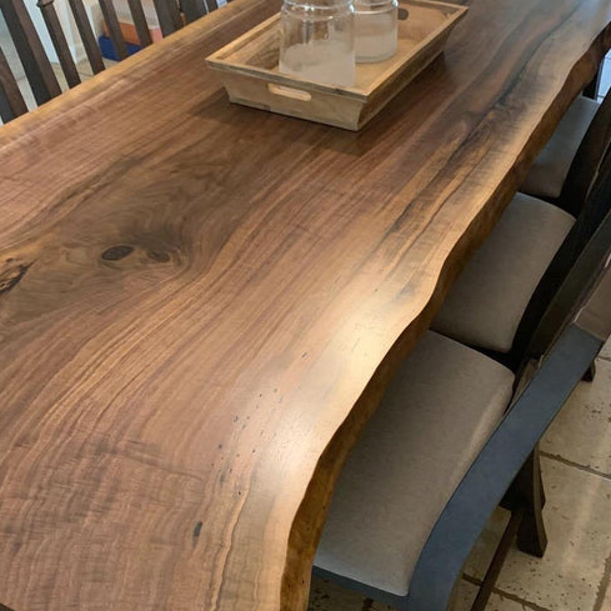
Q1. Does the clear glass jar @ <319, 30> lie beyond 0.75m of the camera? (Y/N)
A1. Y

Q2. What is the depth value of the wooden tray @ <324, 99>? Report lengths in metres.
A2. 1.81m

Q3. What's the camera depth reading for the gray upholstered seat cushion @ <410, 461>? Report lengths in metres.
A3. 1.70m

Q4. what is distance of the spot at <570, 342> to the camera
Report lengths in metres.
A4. 1.33m

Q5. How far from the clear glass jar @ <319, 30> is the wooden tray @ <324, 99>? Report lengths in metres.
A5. 0.10m

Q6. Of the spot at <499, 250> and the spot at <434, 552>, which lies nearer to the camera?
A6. the spot at <434, 552>

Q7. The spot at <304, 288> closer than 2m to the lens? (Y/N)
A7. Y

